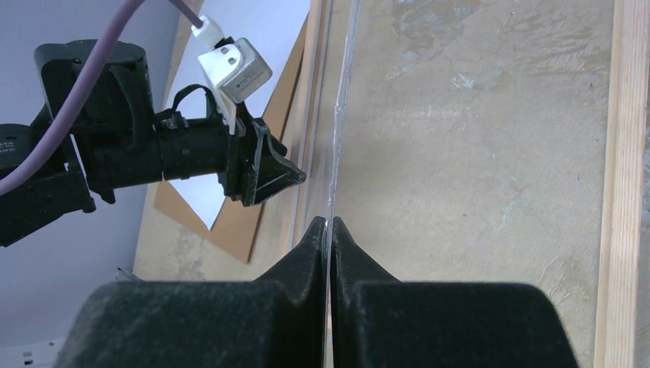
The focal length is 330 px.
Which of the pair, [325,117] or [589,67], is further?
[325,117]

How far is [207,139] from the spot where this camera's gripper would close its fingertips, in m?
0.206

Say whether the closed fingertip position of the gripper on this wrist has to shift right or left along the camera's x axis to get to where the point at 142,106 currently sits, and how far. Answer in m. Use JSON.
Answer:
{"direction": "left", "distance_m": 0.149}

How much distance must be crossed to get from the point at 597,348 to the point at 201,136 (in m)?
0.364

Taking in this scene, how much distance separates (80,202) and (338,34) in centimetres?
34.2

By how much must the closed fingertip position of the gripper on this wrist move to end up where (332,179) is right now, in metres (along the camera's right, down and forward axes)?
(0.003, -0.028, 0.249)

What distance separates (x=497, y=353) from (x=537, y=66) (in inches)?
13.10

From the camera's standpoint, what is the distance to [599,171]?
255mm

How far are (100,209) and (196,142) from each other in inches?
20.00

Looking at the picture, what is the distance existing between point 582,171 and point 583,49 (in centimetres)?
10.2

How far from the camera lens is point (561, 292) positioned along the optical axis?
0.260 metres

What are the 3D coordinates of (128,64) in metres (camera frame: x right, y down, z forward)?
(-0.147, -0.091, 0.239)

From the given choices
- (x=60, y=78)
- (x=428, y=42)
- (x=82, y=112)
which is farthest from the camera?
(x=428, y=42)

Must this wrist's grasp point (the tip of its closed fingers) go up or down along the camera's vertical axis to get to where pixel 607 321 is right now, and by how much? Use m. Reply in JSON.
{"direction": "down", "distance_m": 0.082}

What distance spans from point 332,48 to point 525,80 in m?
0.238

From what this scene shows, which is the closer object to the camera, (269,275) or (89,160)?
(269,275)

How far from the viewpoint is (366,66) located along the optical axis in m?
0.398

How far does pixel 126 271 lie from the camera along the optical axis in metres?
0.711

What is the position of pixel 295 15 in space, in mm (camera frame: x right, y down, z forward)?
(-52, -252, 481)

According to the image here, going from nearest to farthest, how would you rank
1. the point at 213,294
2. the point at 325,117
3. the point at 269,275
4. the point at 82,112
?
the point at 213,294 < the point at 269,275 < the point at 82,112 < the point at 325,117

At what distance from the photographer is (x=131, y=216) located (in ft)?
2.349

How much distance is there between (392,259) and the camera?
0.349 meters

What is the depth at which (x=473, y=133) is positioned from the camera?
31.6 centimetres

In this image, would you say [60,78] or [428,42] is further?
[428,42]

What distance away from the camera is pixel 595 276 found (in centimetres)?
24.9

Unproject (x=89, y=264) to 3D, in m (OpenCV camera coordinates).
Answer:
(-0.489, 0.152, 0.664)

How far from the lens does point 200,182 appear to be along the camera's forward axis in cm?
57.0
